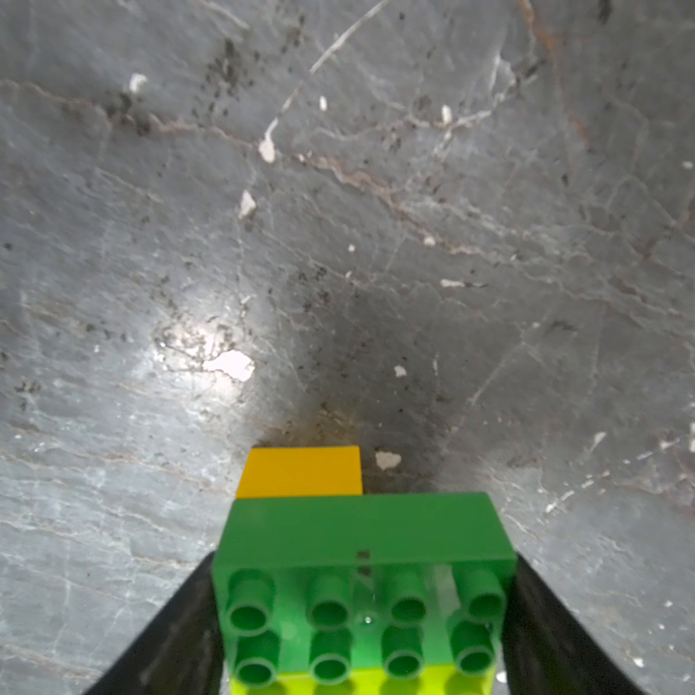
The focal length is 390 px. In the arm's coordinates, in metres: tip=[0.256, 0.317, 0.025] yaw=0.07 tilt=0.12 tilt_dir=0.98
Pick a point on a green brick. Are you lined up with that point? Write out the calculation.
Green brick: at (365, 536)
Going straight down, the gripper lands at: (372, 570)
Gap right in the image ≈ -0.002 m
Gap up in the image ≈ 0.007 m
Image right, in the arm's axes = (cos(yaw), sin(yaw)) = (cos(0.07), sin(0.07)) = (0.998, 0.070)
Image up, in the arm's axes = (-sin(yaw), cos(yaw)) = (-0.070, 0.998)
Move = gap right * image right + gap up * image up = -0.002 * (0.998, 0.070) + 0.007 * (-0.070, 0.998) = (-0.002, 0.007) m
New position = tip + move = (0.256, 0.317) + (-0.002, 0.007) = (0.254, 0.324) m
Distance to move = sqrt((-0.002)^2 + 0.007^2) = 0.007 m
Lined up (within 0.02 m)? 0.007 < 0.02, so yes
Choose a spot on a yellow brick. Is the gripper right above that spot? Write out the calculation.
Yellow brick: at (299, 471)
Going straight down, the gripper lands at: (372, 570)
Gap right in the image ≈ -0.019 m
Gap up in the image ≈ 0.016 m
Image right, in the arm's axes = (cos(yaw), sin(yaw)) = (cos(0.07), sin(0.07)) = (0.998, 0.070)
Image up, in the arm's axes = (-sin(yaw), cos(yaw)) = (-0.070, 0.998)
Move = gap right * image right + gap up * image up = -0.019 * (0.998, 0.070) + 0.016 * (-0.070, 0.998) = (-0.020, 0.015) m
New position = tip + move = (0.256, 0.317) + (-0.020, 0.015) = (0.236, 0.332) m
Distance to move = sqrt((-0.020)^2 + 0.015^2) = 0.025 m
Lined up (within 0.02 m)? 0.025 >= 0.02, so no
